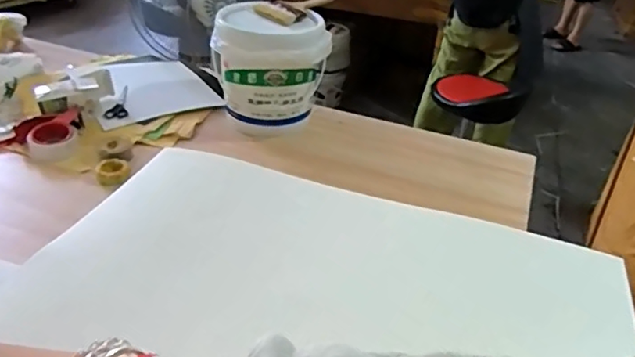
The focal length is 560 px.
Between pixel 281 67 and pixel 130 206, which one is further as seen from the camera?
pixel 281 67

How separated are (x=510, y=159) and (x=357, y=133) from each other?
0.357m

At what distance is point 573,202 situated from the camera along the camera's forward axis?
240.2 centimetres

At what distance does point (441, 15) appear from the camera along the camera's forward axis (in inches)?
101.09

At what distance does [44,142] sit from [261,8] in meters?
0.556

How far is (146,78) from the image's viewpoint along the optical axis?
143.7cm

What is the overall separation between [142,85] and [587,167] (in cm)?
202.8

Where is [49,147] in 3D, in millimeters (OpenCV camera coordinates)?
(-565, -65, 1176)

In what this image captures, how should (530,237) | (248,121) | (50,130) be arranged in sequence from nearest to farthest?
(530,237) → (50,130) → (248,121)

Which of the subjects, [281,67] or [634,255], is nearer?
[281,67]

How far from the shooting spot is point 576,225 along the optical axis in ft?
7.555

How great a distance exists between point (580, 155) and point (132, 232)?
2607 mm

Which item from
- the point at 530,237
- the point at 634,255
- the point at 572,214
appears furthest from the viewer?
the point at 572,214

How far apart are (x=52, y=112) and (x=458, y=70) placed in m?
1.619

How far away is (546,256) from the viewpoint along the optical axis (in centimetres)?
38.4

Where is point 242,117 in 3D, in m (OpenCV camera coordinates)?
(-0.178, -0.143, 1.312)

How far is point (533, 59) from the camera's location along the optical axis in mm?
2191

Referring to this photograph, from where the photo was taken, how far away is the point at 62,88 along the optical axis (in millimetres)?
1217

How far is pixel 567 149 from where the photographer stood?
2.686m

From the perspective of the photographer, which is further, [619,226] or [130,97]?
[619,226]

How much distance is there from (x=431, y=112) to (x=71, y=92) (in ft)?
5.255

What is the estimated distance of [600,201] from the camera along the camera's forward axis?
1861mm

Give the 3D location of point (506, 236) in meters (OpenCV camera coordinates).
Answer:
(0.138, 0.042, 0.407)
